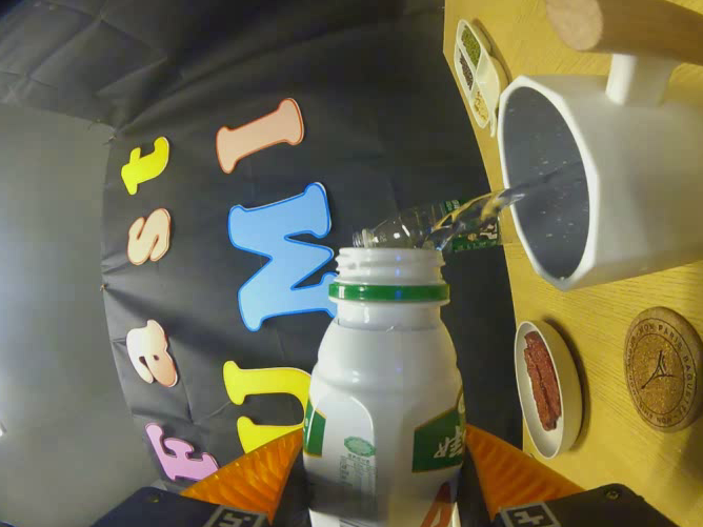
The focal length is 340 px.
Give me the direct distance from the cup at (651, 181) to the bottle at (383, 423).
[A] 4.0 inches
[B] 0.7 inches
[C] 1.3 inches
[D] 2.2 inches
[A]
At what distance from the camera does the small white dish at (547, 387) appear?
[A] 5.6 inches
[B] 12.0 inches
[B]
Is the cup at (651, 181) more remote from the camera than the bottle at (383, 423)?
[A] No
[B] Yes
[A]
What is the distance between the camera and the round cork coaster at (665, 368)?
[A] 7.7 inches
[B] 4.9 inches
[B]
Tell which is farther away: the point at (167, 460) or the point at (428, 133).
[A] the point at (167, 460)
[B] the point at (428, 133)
[A]
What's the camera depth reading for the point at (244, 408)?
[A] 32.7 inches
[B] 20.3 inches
[A]
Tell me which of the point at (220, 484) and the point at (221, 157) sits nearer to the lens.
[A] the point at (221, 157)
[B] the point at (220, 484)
[B]
